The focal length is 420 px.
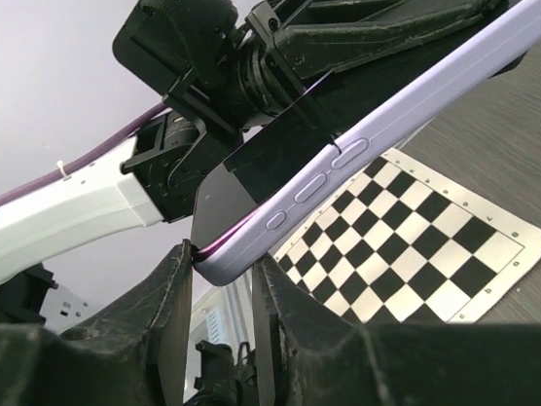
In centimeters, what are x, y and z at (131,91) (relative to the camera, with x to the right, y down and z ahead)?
(-20.8, -16.7, 61.3)

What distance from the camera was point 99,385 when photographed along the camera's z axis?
0.155 feet

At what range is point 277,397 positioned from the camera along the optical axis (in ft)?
0.244

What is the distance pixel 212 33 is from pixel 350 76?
0.381 feet

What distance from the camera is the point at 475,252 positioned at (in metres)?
0.486

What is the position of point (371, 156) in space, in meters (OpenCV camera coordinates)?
(0.029, -0.013, 0.125)

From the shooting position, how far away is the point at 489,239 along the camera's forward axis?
0.482m

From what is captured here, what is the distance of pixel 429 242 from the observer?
535 mm

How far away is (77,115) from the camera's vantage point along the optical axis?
0.612 meters

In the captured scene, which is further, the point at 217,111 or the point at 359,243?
the point at 359,243

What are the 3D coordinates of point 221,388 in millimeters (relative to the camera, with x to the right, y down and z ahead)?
(-58, 217, 484)

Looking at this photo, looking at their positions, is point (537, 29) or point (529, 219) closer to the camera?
point (537, 29)

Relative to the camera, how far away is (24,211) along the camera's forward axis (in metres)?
0.302

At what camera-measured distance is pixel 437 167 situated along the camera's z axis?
595 mm

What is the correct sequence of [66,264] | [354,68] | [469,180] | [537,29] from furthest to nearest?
[66,264]
[469,180]
[354,68]
[537,29]

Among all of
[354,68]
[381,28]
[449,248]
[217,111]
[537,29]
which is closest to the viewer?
[537,29]

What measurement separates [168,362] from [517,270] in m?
0.443

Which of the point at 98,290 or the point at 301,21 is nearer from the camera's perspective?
the point at 301,21

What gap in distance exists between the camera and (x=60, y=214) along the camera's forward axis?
30.1cm

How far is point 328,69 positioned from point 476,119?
0.496 m

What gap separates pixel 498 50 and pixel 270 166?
0.235 ft

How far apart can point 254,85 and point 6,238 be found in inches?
8.91

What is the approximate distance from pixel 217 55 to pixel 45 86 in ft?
1.465
